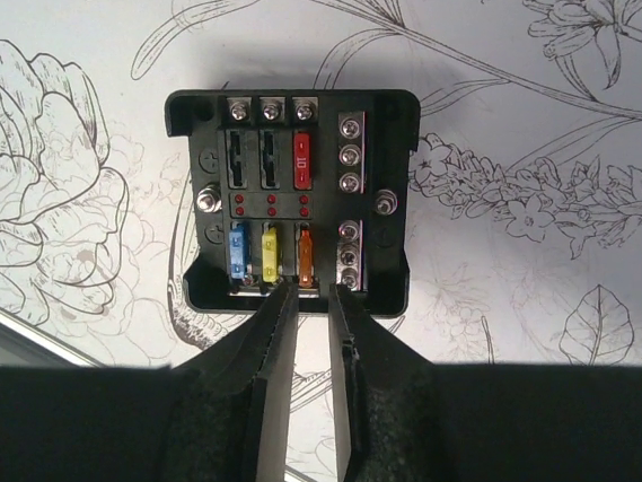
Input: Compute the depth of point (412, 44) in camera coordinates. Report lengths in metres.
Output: Depth: 0.17 m.
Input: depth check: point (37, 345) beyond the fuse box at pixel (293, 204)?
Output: yes
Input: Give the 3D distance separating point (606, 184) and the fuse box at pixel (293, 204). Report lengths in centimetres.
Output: Best guess: 13 cm.
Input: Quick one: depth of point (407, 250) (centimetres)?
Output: Depth: 20 cm.
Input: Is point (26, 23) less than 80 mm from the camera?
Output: no
